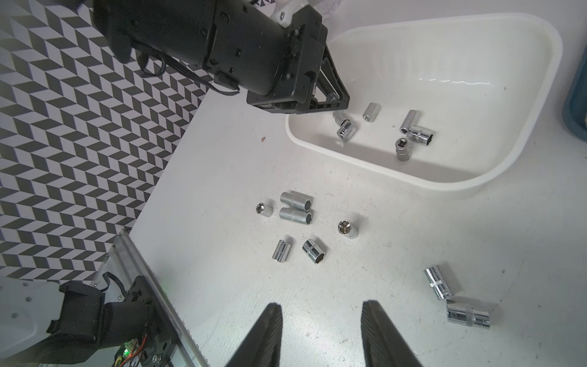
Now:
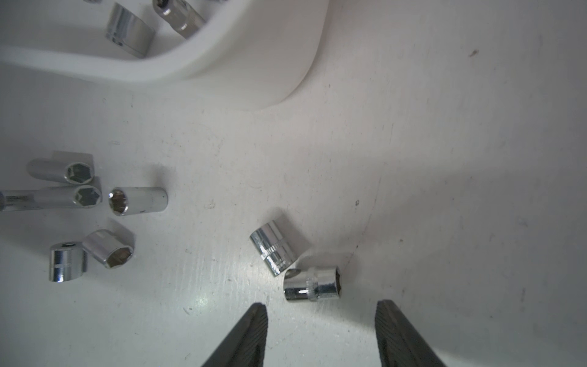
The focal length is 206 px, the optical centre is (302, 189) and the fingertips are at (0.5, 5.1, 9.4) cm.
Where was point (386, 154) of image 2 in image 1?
[528, 247]
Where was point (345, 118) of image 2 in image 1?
[498, 219]
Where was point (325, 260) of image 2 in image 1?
[474, 302]
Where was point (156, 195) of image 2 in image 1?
[353, 229]
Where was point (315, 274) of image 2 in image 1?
[472, 308]
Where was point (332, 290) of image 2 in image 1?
[485, 324]
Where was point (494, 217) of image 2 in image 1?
out of view
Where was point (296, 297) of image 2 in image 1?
[456, 319]
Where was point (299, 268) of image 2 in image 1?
[455, 301]
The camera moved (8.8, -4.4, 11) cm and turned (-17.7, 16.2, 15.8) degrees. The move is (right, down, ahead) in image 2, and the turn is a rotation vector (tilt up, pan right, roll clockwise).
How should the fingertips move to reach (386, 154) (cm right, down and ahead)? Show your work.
In image 1: (528, 247)
Lens distortion: small
Without the rotation = (528, 247) rotated by (17.7, -16.2, -15.8) degrees = (427, 134)
Parallax in x = 427 - 386 = 41 px
Pixels from centre = 427 - 302 = 125 px
Depth = (focal length * move right - pixels from centre * move ahead) / parallax = (206 * 8.8 - 125 * 11) / 41 = (1812.8 - 1375) / 41 = 437.8 / 41 = 10.7 cm
Right of the camera: about 4.4 cm
Down from the camera: about -1.6 cm
Offset = (right, down, depth) - fingertips = (4.4, -1.6, 10.7) - (0.5, 5.1, 9.4) = (3.9, -6.7, 1.3) cm
Between the fingers? no
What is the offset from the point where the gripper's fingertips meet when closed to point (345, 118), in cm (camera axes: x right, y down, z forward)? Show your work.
In image 1: (498, 219)
Lens distortion: small
Without the rotation = (498, 219) rotated by (17.7, -16.2, -15.8) degrees = (406, 116)
Parallax in x = 406 - 345 = 61 px
Pixels from centre = 406 - 302 = 104 px
Depth = (focal length * move right - pixels from centre * move ahead) / parallax = (206 * 8.8 - 104 * 11) / 61 = (1812.8 - 1144) / 61 = 668.8 / 61 = 11.0 cm
Right of the camera: about 2.3 cm
Down from the camera: about -3.5 cm
Offset = (right, down, depth) - fingertips = (2.3, -3.5, 11.0) - (0.5, 5.1, 9.4) = (1.8, -8.6, 1.6) cm
Between the fingers? no
